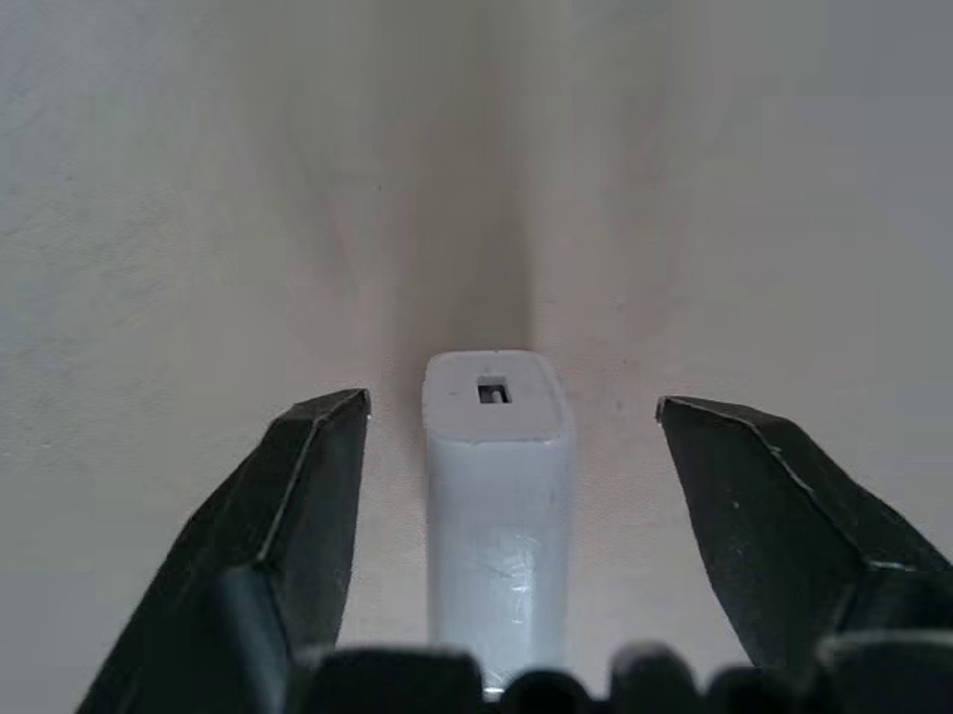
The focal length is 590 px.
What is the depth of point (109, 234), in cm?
11.1
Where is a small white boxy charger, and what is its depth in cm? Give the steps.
Position in the image: (498, 415)
Edges: (429, 522), (569, 518)
Apparent size = √((569 − 429)² + (522 − 518)²) = 140 px
Physical size ≈ 2.2 cm
Depth = focal length × physical size / apparent size = 590 × 2.2 / 140 = 9.3 cm
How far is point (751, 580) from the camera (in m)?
0.075
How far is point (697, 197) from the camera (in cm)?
11.4
